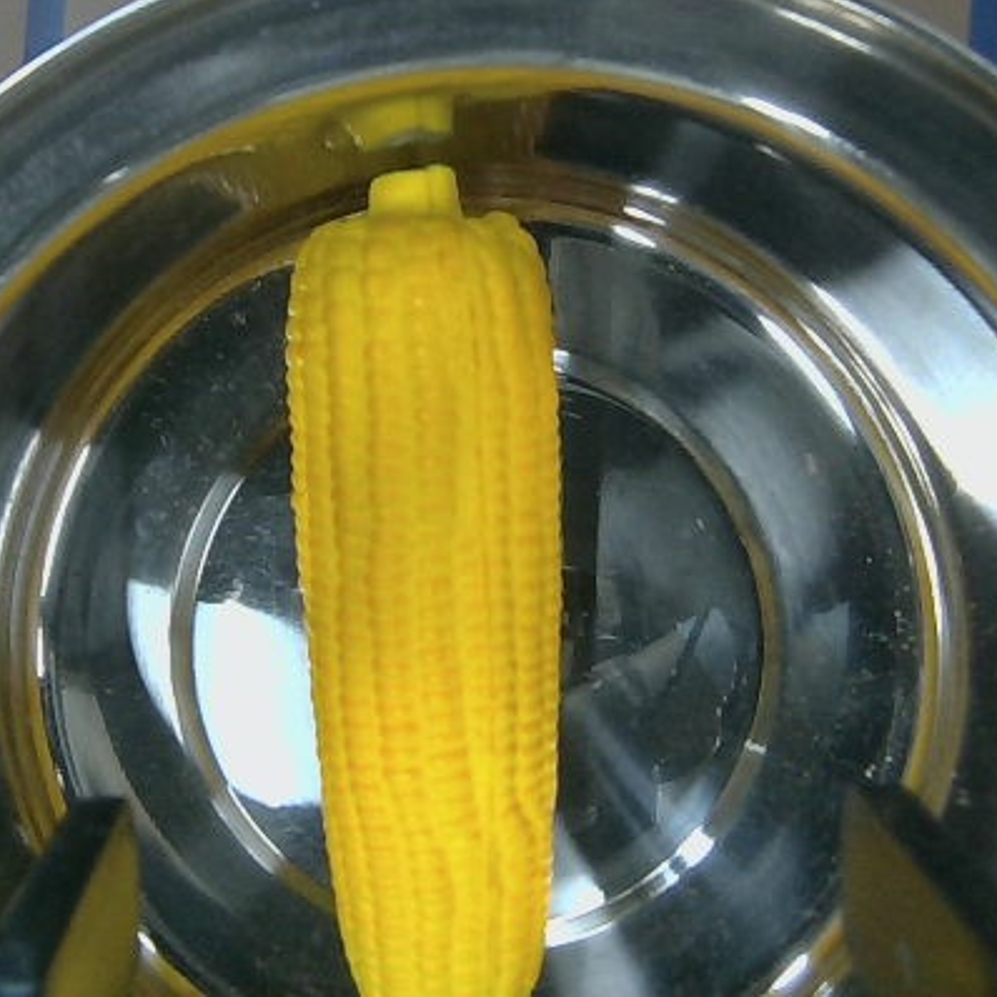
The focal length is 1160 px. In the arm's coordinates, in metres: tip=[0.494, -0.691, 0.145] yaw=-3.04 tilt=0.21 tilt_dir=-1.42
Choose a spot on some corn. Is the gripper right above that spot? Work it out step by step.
Corn: at (422, 301)
Spot straight below the gripper: (468, 751)
Error right in the image ≈ -0.006 m
Error up in the image ≈ 0.079 m
Image right, in the arm's axes = (cos(yaw), sin(yaw)) = (cos(-3.04), sin(-3.04)) = (-0.995, -0.101)
Image up, in the arm's axes = (-sin(yaw), cos(yaw)) = (0.101, -0.995)
Move = error right × image right + error up × image up = -0.006 × (-0.995, -0.101) + 0.079 × (0.101, -0.995) = (0.014, -0.078) m
Target = tip + move = (0.494, -0.691) + (0.014, -0.078) = (0.508, -0.769) m
Distance to move = √(0.014² + (-0.078)²) = 0.079 m
Lined up (within 0.02 m)? 0.079 ≥ 0.02, so no
